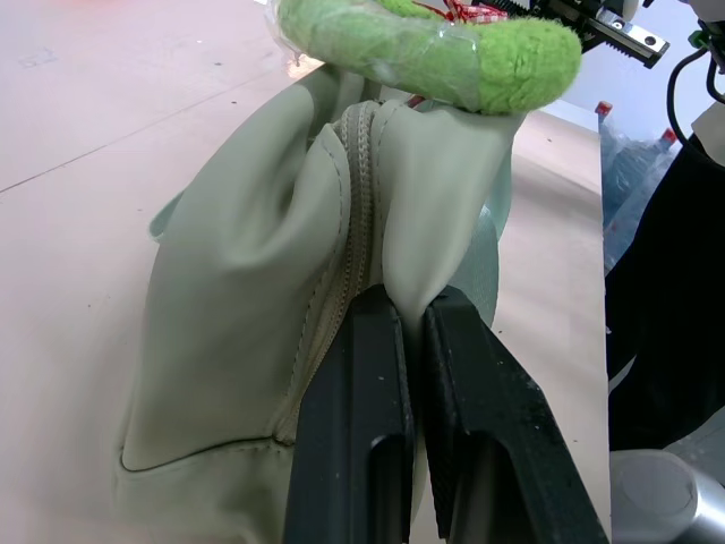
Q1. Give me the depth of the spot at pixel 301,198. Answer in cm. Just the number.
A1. 9.4

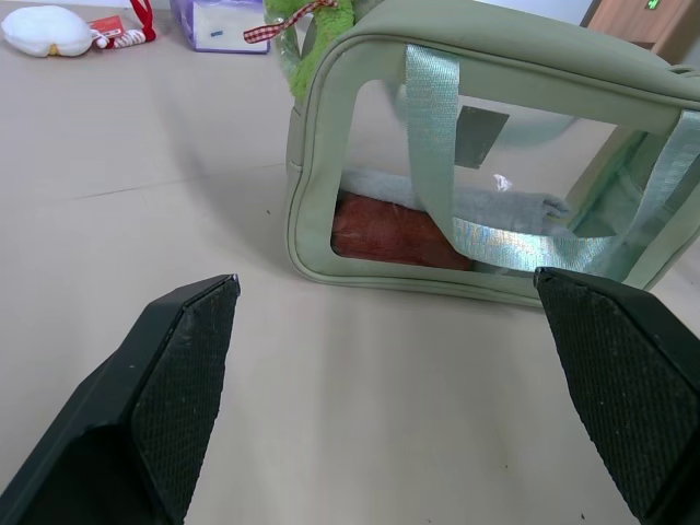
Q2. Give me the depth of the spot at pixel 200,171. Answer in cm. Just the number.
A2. 32.8

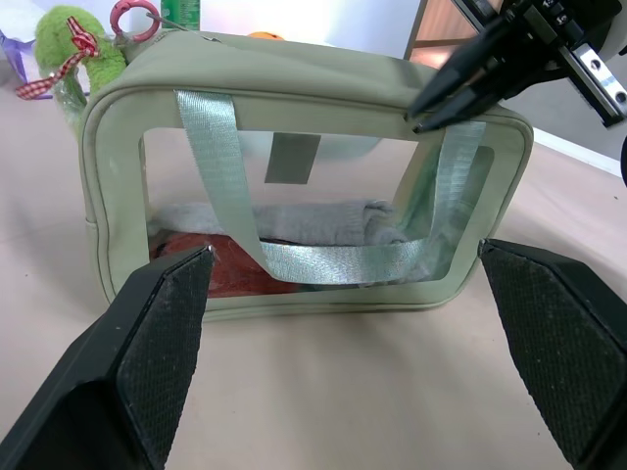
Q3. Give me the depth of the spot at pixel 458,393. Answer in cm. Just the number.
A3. 23.5

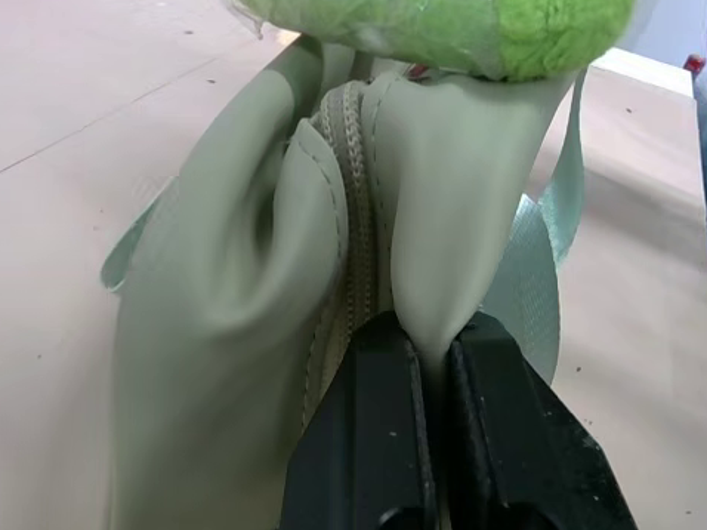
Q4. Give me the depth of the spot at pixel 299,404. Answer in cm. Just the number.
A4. 9.7

